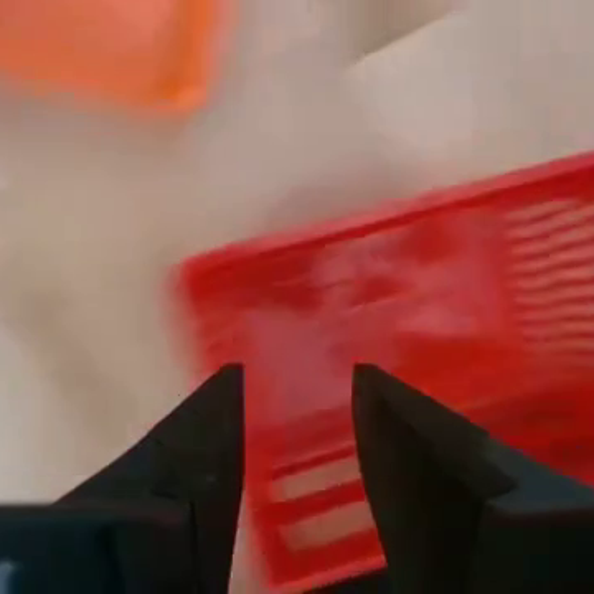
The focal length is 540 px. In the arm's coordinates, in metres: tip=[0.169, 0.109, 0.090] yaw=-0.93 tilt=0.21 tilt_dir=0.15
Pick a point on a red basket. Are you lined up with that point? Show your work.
Red basket: pixel (474, 289)
Where the gripper would land: (255, 300)
Error right in the image ≈ 0.093 m
Error up in the image ≈ 0.003 m
Image right, in the arm's axes = (cos(yaw), sin(yaw)) = (cos(-0.93), sin(-0.93)) = (0.598, -0.802)
Image up, in the arm's axes = (-sin(yaw), cos(yaw)) = (0.802, 0.598)
Move = error right × image right + error up × image up = 0.093 × (0.598, -0.802) + 0.003 × (0.802, 0.598) = (0.058, -0.073) m
New position = tip + move = (0.169, 0.109) + (0.058, -0.073) = (0.227, 0.036) m
Length of the move = √(0.058² + (-0.073)²) = 0.093 m
Lined up (within 0.02 m)? 0.093 ≥ 0.02, so no
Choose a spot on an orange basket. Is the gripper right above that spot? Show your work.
Orange basket: pixel (117, 50)
Where the gripper would land: (255, 300)
Error right in the image ≈ -0.051 m
Error up in the image ≈ 0.093 m
Image right, in the arm's axes = (cos(yaw), sin(yaw)) = (cos(-0.93), sin(-0.93)) = (0.598, -0.802)
Image up, in the arm's axes = (-sin(yaw), cos(yaw)) = (0.802, 0.598)
Move = error right × image right + error up × image up = -0.051 × (0.598, -0.802) + 0.093 × (0.802, 0.598) = (0.044, 0.097) m
New position = tip + move = (0.169, 0.109) + (0.044, 0.097) = (0.213, 0.206) m
Length of the move = √(0.044² + 0.097²) = 0.107 m
Lined up (within 0.02 m)? 0.107 ≥ 0.02, so no
